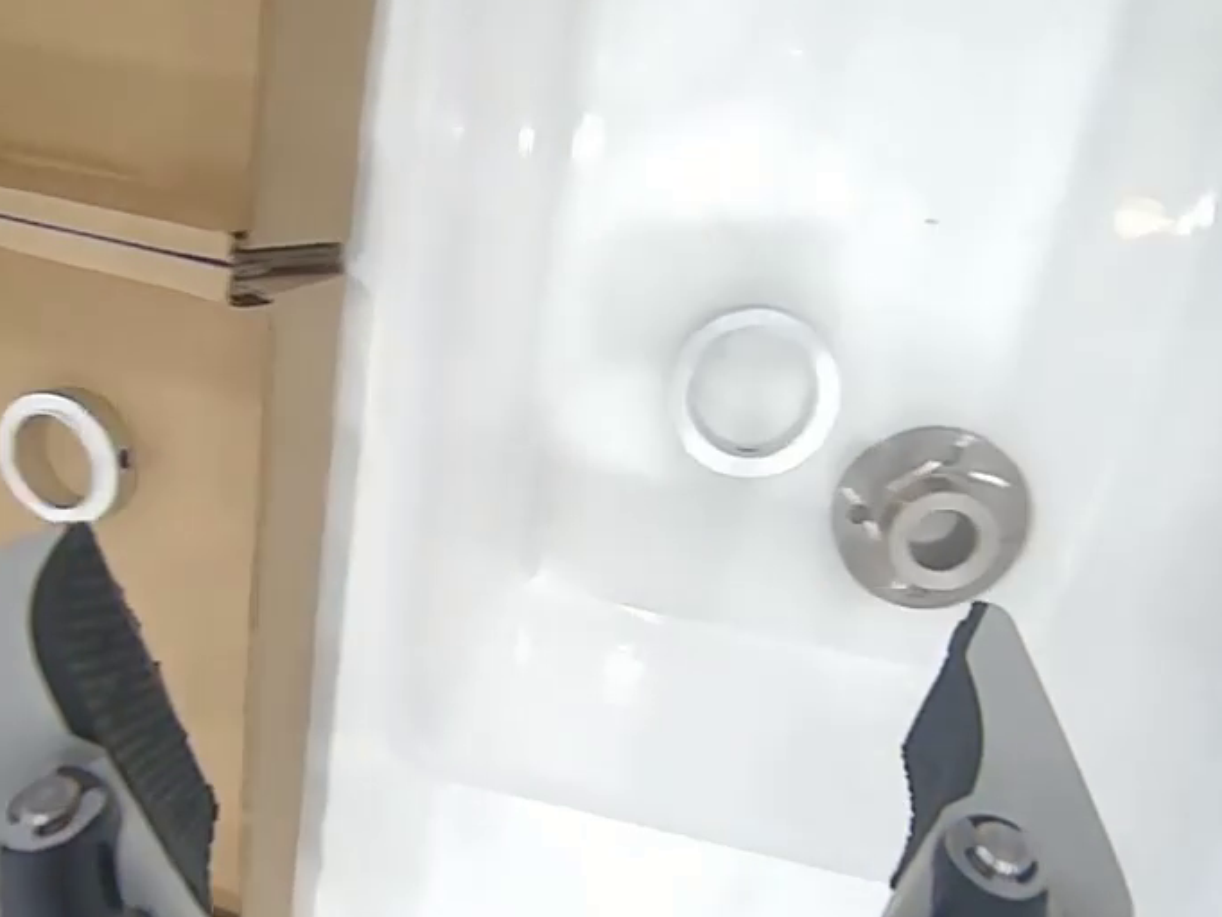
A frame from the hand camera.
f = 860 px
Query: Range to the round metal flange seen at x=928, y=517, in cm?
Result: It's about 24.2 centimetres away.
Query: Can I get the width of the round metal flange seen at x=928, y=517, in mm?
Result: About 55 millimetres.
